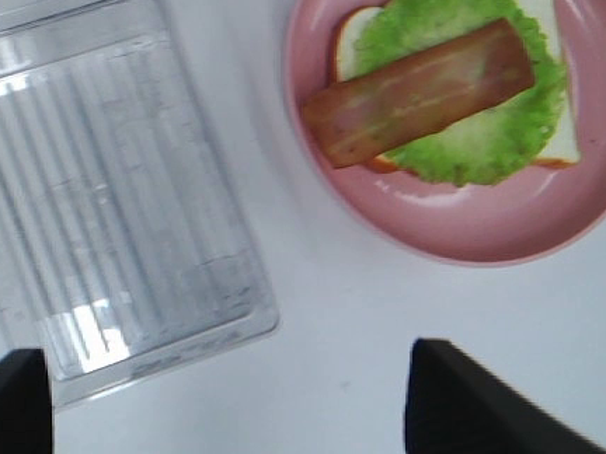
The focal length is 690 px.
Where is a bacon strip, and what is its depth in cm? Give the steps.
Pixel: (359, 118)
Endpoints: (314, 136), (525, 52)
Size in the image = √((525 − 314)² + (136 − 52)²) = 227 px
Real size ≈ 12.2 cm
Distance = focal length × real size / size in the image = 690 × 12.2 / 227 = 37.1 cm
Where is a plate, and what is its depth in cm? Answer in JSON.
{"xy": [522, 219], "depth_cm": 40.2}
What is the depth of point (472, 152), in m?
0.382
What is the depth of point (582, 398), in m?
0.407
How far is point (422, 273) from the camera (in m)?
0.405
